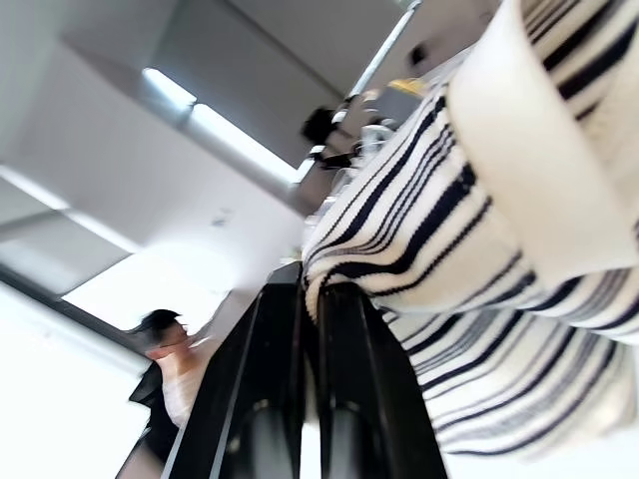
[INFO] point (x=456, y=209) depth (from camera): 7.3 centimetres
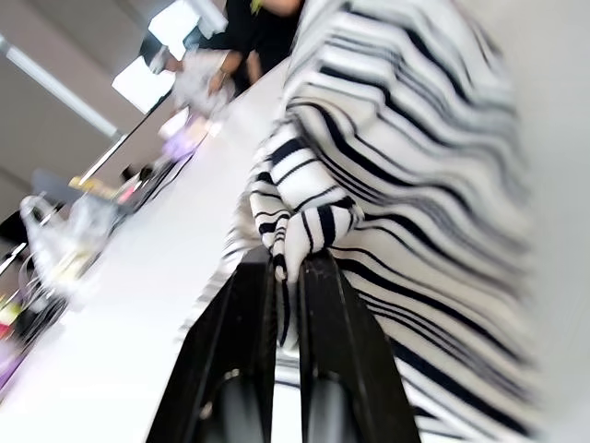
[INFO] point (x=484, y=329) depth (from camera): 10.4 centimetres
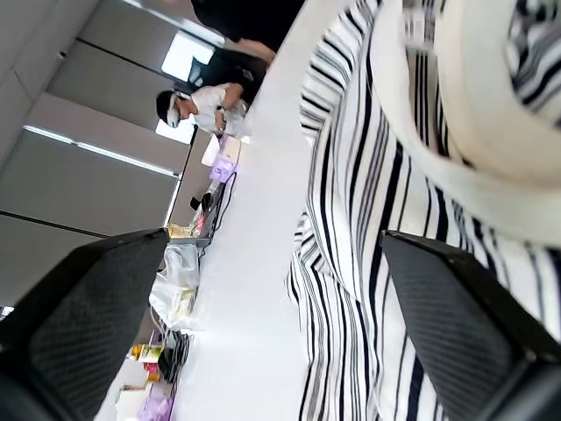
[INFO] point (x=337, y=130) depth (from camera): 21.9 centimetres
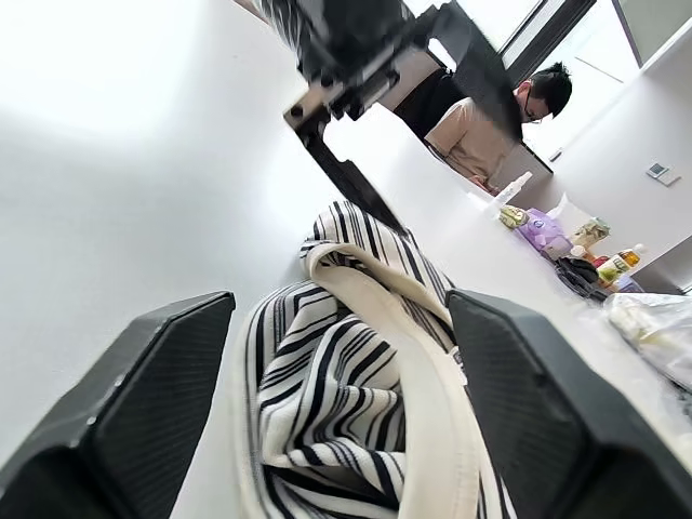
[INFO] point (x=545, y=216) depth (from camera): 88.1 centimetres
